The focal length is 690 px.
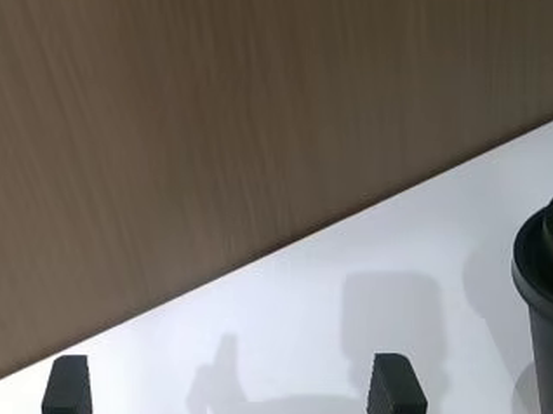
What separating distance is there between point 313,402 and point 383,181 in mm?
200

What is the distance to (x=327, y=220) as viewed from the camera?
1.524 feet

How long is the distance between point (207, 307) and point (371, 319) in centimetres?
9.5

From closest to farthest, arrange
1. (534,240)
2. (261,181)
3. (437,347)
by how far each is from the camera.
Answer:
(534,240)
(437,347)
(261,181)

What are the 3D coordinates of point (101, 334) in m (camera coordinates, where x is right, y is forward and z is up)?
(-0.102, 0.388, -0.074)

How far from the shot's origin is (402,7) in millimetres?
439

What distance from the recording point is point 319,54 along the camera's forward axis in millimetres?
416

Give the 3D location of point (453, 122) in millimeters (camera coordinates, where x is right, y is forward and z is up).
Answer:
(123, 497, 59)

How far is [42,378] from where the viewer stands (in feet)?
1.184

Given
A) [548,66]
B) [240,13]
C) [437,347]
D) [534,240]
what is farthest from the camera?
[548,66]

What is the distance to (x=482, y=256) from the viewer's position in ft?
1.321

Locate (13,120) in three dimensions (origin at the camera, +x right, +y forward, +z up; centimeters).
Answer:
(-13.0, 32.8, 4.3)

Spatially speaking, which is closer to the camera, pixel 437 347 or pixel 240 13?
pixel 437 347

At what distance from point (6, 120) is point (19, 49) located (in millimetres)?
35

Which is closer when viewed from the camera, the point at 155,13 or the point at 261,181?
the point at 155,13

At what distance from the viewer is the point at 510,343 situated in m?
0.338

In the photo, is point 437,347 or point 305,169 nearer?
point 437,347

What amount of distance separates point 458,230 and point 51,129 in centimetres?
24.7

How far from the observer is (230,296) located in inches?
15.93

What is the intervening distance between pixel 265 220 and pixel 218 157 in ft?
0.188

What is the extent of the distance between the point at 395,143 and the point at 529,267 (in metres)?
0.261

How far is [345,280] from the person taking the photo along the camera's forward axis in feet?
1.316

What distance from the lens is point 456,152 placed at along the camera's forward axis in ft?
1.672
